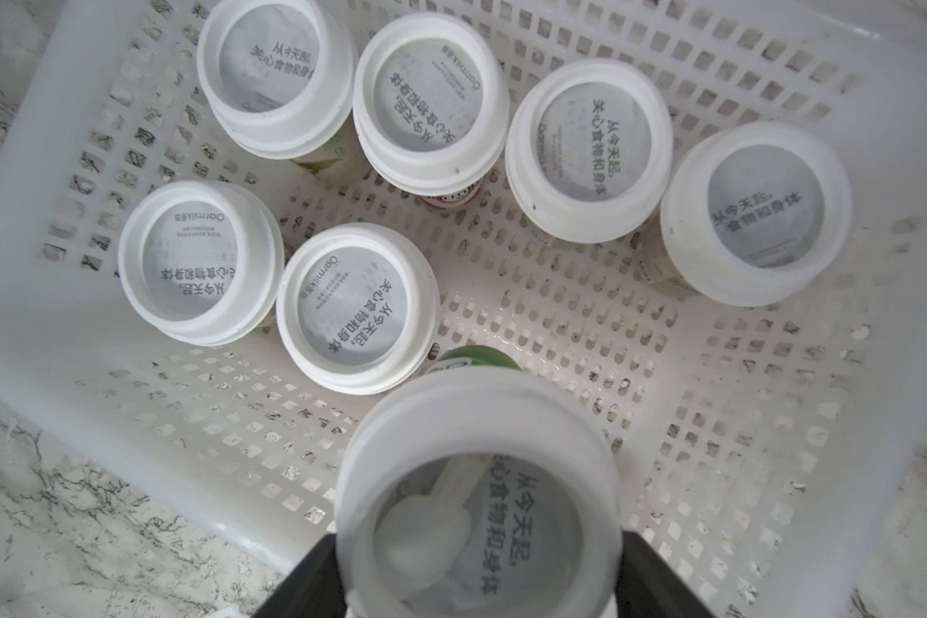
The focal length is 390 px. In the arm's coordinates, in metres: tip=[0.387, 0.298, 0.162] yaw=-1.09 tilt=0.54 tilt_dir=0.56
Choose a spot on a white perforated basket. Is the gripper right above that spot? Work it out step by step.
White perforated basket: pixel (30, 328)
Spot straight below the gripper: (482, 444)
Error right in the image ≈ -0.188 m
Error up in the image ≈ 0.057 m
Image right, in the arm's axes = (cos(yaw), sin(yaw)) = (cos(-1.09), sin(-1.09)) = (0.462, -0.887)
Image up, in the arm's axes = (-sin(yaw), cos(yaw)) = (0.887, 0.462)
Move = error right × image right + error up × image up = -0.188 × (0.462, -0.887) + 0.057 × (0.887, 0.462) = (-0.036, 0.193) m
New position = tip + move = (0.387, 0.298) + (-0.036, 0.193) = (0.351, 0.491) m
Length of the move = √((-0.036)² + 0.193²) = 0.196 m
Lined up (within 0.02 m)? 0.196 ≥ 0.02, so no
